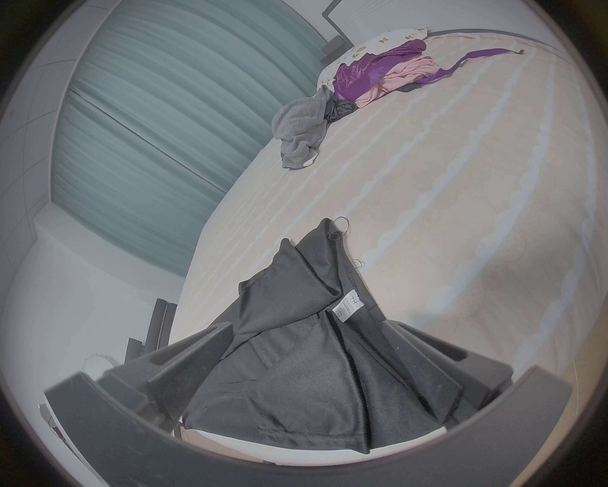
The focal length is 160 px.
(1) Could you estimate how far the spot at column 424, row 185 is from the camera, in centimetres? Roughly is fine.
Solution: 15
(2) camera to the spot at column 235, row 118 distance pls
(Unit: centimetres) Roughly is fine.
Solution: 113
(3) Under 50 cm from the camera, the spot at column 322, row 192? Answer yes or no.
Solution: Yes.
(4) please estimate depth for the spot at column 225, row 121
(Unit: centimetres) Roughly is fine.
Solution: 112
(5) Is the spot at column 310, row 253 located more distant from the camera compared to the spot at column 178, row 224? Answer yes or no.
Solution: No.
